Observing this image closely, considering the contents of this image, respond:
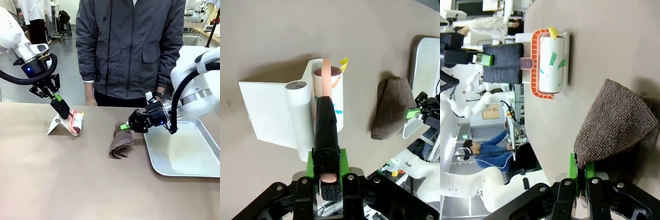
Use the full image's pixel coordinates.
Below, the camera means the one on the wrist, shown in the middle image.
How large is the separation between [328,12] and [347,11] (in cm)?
4.0

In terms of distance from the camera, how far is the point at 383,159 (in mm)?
611

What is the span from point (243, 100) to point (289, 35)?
0.384ft

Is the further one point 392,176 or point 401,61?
point 392,176

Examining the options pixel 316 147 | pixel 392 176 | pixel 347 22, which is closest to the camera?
pixel 316 147

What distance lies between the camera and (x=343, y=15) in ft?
0.845

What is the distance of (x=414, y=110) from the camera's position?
35.4cm

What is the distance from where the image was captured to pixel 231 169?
25.0 centimetres

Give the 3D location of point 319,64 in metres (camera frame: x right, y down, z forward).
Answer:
(-0.017, -0.073, 0.257)

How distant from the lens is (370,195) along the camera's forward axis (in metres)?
0.098

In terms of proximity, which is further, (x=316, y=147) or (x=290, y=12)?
(x=290, y=12)

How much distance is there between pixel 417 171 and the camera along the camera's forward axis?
2.532ft

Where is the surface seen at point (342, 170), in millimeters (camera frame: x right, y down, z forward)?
(10, 45, 119)

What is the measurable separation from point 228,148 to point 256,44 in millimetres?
171

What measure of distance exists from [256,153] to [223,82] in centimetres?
14.0

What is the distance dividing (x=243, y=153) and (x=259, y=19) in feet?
0.706

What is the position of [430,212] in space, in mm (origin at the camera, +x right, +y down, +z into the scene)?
(58, 58, 69)

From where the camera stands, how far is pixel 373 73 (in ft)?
1.186

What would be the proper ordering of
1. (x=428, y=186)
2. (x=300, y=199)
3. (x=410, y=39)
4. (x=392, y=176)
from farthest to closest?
(x=392, y=176) → (x=428, y=186) → (x=410, y=39) → (x=300, y=199)

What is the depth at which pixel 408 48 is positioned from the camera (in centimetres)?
40.6

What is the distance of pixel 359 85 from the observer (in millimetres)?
353

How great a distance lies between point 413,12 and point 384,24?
0.143 meters

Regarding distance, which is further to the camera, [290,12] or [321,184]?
[290,12]
